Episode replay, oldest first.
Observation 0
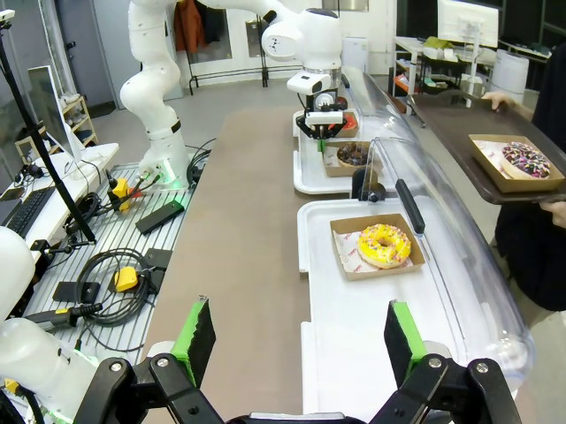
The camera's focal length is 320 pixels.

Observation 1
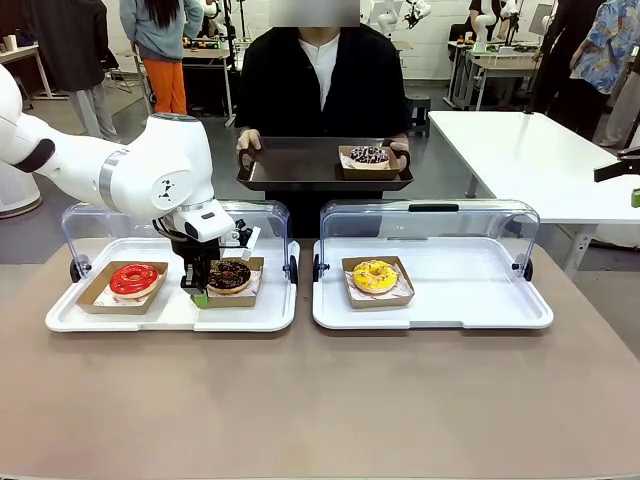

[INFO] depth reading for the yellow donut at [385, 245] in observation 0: 54 cm
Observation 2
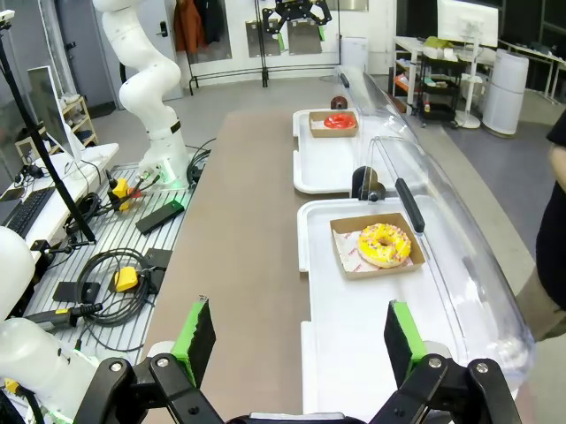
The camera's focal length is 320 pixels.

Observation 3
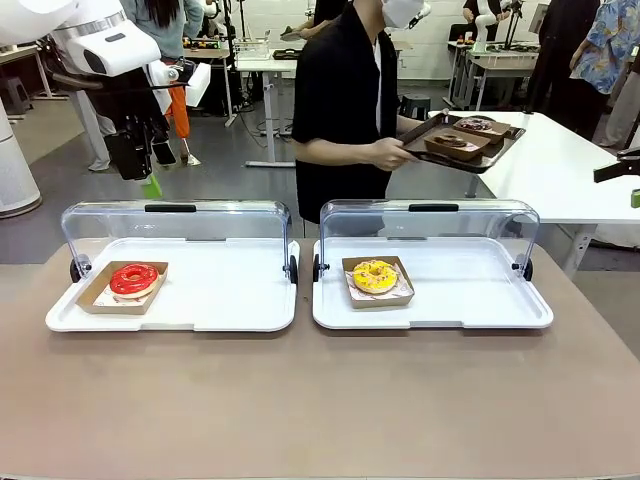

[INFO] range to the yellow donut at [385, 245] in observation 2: 54 cm
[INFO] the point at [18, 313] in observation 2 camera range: 66 cm
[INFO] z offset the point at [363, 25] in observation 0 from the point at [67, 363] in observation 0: 317 cm
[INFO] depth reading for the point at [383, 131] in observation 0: 58 cm
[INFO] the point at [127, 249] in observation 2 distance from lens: 80 cm
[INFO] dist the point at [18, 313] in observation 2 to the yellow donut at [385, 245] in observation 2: 97 cm
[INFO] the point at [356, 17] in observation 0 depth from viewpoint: 352 cm
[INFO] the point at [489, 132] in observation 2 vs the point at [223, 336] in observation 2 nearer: the point at [223, 336] in observation 2
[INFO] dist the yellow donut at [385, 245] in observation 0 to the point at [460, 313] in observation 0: 28 cm
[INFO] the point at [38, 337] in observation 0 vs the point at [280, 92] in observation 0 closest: the point at [38, 337] in observation 0
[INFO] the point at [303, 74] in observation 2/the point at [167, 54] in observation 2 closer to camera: the point at [167, 54] in observation 2
